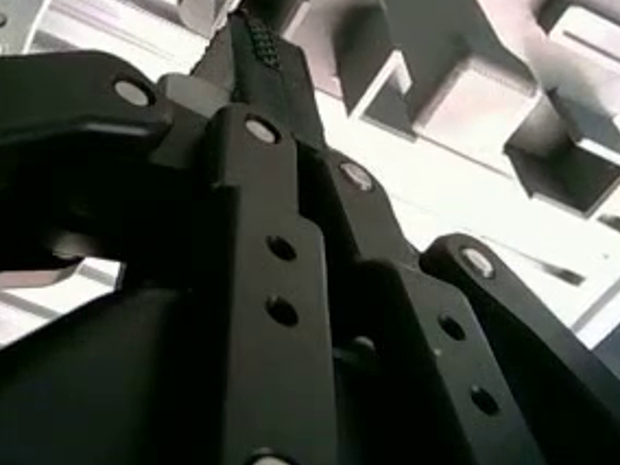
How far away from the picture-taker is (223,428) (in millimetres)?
70

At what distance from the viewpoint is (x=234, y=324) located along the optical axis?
0.08 m

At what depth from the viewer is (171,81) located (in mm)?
133

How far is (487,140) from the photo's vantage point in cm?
25.7

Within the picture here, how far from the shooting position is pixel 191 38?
0.38m

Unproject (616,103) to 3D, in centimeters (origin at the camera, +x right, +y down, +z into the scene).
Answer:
(14.0, -6.1, 41.7)

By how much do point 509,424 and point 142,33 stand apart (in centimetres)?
32.4

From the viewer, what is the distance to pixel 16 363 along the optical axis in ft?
0.25

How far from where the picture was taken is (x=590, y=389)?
11.1cm

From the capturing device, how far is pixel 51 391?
0.07m

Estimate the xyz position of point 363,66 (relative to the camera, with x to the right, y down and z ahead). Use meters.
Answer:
(0.022, -0.071, 0.369)

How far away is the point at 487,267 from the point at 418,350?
37mm

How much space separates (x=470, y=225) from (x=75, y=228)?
1.225 feet

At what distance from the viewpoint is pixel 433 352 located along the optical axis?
0.09m

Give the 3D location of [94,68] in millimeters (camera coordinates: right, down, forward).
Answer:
(-29, -22, 114)

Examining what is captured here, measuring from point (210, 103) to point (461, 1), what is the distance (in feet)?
0.54
